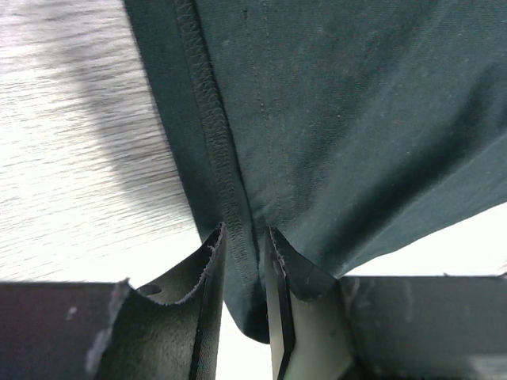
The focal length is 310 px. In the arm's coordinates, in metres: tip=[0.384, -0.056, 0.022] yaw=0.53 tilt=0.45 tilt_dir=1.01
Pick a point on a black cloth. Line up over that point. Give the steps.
Black cloth: at (341, 123)
Spot straight below the gripper: (244, 224)
Error right in the picture ≈ 0.044 m
Error up in the picture ≈ 0.047 m
Picture right, in the arm's axes = (cos(yaw), sin(yaw)) = (cos(0.53), sin(0.53)) = (0.863, 0.506)
Picture up, in the arm's axes = (-sin(yaw), cos(yaw)) = (-0.506, 0.863)
Move = error right × picture right + error up × picture up = 0.044 × (0.863, 0.506) + 0.047 × (-0.506, 0.863) = (0.014, 0.063) m
Target = tip + move = (0.384, -0.056) + (0.014, 0.063) = (0.398, 0.007) m
Length of the move = √(0.014² + 0.063²) = 0.065 m
Lined up to begin with (within 0.02 m)? 0.065 ≥ 0.02, so no
